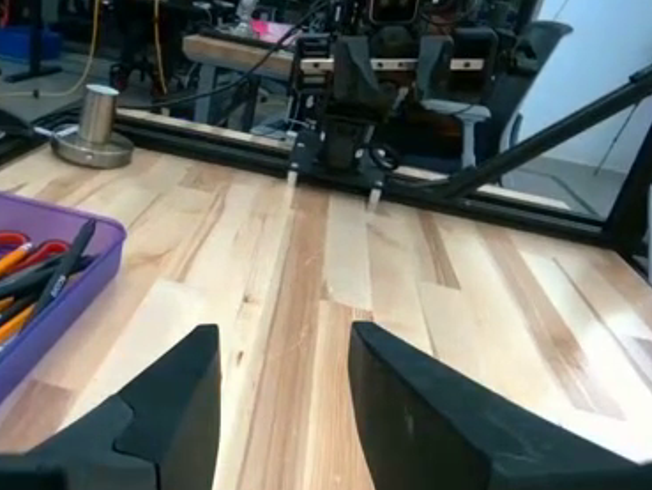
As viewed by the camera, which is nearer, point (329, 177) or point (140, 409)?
point (140, 409)

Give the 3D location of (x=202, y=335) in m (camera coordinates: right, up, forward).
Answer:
(-0.022, -0.016, 0.098)

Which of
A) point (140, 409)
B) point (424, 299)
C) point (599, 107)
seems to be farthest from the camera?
point (599, 107)

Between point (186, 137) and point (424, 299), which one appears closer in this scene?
point (424, 299)

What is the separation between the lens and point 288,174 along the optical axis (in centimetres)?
73.7

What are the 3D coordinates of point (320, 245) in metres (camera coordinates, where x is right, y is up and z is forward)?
(-0.007, 0.000, 0.581)

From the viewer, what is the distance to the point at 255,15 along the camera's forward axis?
2.458m

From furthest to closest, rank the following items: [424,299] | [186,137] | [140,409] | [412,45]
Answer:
[186,137] → [412,45] → [424,299] → [140,409]

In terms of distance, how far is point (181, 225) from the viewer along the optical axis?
546 millimetres

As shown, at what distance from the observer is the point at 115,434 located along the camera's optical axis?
0.061 meters

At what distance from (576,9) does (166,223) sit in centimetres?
411.5

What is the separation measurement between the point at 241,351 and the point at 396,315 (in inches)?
6.05

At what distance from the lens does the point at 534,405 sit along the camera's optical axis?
0.416 meters

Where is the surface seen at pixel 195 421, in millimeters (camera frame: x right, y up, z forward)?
(-16, -22, 70)

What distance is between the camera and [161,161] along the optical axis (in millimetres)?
699

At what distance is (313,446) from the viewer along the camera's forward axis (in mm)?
321

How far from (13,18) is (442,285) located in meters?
5.202

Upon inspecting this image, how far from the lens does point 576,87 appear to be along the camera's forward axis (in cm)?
409.2

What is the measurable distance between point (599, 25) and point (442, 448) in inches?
177.21

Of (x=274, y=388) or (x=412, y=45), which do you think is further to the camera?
(x=412, y=45)

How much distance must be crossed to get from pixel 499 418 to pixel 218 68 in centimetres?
216.5

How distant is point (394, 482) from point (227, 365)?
294 millimetres

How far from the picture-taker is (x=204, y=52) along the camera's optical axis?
199.3cm
